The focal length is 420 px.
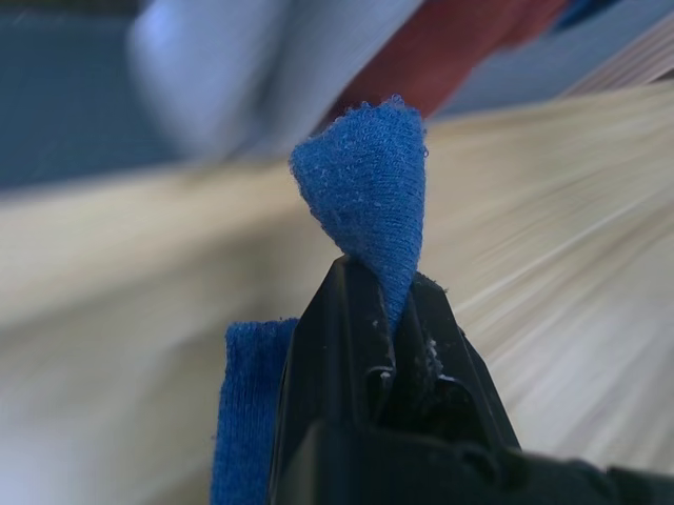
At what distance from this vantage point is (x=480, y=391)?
6.1 centimetres

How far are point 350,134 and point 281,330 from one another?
46 mm

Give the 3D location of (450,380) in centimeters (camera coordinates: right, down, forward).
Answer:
(1.7, 1.9, 6.1)

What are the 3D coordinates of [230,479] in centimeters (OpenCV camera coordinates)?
(-2.2, 4.6, 8.5)

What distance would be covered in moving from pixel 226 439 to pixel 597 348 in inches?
8.99

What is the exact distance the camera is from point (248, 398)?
0.090 metres

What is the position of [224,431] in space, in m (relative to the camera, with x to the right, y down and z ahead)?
(-0.024, 0.039, 0.090)

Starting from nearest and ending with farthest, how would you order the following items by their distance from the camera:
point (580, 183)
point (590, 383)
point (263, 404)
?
point (263, 404)
point (590, 383)
point (580, 183)

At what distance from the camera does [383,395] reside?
6.1cm

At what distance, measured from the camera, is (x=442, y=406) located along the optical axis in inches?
2.45

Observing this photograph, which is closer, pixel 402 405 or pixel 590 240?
pixel 402 405

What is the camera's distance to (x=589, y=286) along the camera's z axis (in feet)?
0.846

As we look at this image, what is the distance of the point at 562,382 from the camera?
0.219m

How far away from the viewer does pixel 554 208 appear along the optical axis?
285 millimetres

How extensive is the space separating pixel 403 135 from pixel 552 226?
0.235m

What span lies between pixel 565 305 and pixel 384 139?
0.705 ft

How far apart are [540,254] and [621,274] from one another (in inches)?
2.64

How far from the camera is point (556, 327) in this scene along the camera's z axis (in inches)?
9.18

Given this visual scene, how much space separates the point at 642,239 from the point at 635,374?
11.6cm

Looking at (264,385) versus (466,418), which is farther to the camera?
(264,385)

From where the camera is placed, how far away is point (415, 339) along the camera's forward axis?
0.067 metres

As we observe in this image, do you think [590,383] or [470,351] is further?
[590,383]

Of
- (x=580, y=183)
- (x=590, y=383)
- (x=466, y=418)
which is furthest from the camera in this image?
(x=580, y=183)
